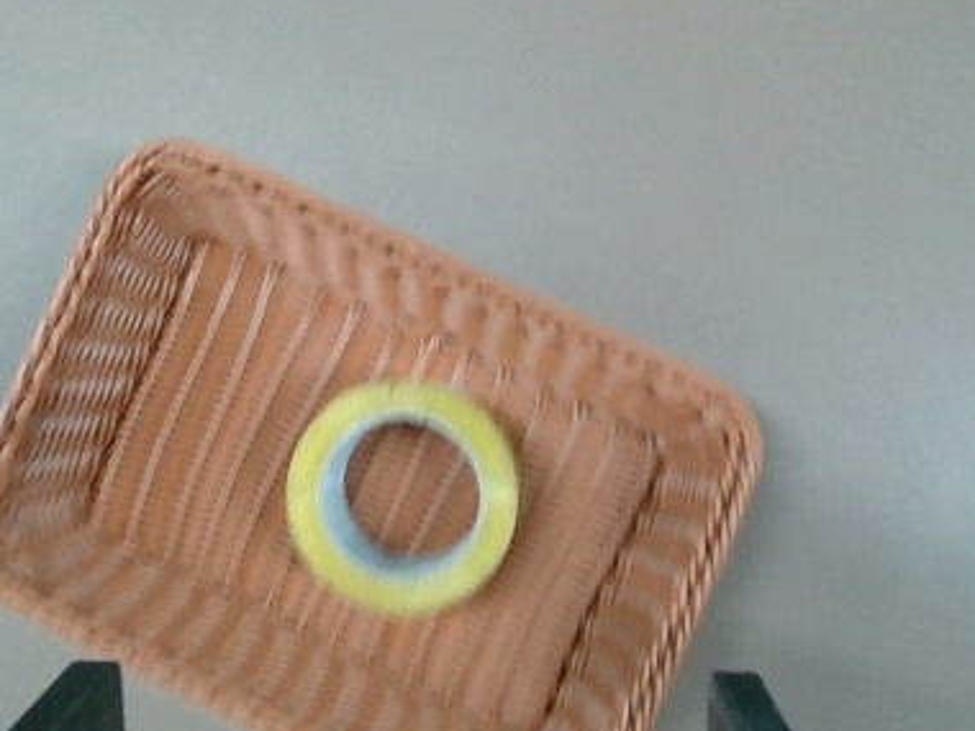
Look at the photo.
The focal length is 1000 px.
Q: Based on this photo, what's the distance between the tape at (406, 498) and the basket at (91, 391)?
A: Around 6.9 inches
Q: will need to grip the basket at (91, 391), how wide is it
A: Around 9.6 inches
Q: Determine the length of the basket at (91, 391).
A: Around 13.7 inches
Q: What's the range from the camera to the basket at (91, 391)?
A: Around 20.5 inches
